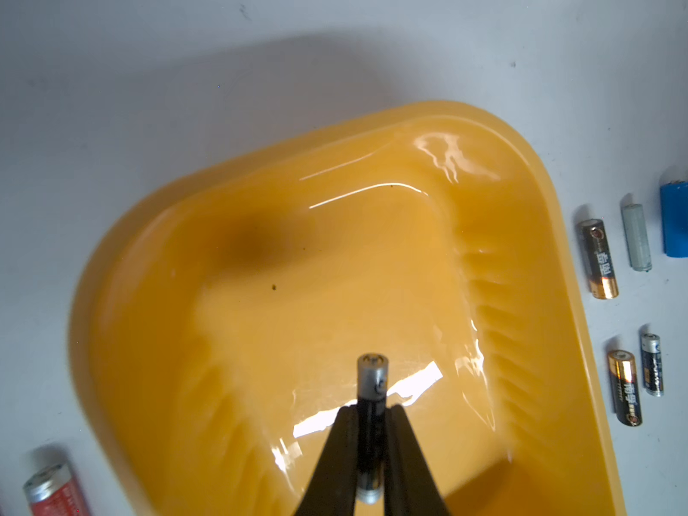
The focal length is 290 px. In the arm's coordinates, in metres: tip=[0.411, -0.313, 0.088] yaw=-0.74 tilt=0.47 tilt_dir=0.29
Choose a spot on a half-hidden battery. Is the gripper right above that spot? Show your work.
Half-hidden battery: at (371, 377)
Spot straight below the gripper: (373, 416)
Error right in the picture ~ -0.003 m
Error up in the picture ~ 0.016 m
Picture right, in the arm's axes = (cos(yaw), sin(yaw)) = (cos(-0.74), sin(-0.74)) = (0.738, -0.674)
Picture up, in the arm's axes = (-sin(yaw), cos(yaw)) = (0.674, 0.738)
Move = error right * picture right + error up * picture up = -0.003 * (0.738, -0.674) + 0.016 * (0.674, 0.738) = (0.009, 0.014) m
Goal = tip + move = (0.411, -0.313) + (0.009, 0.014) = (0.420, -0.299) m
Distance to move = sqrt(0.009**2 + 0.014**2) = 0.017 m
Lined up (within 0.02 m)? 0.017 < 0.02, so yes
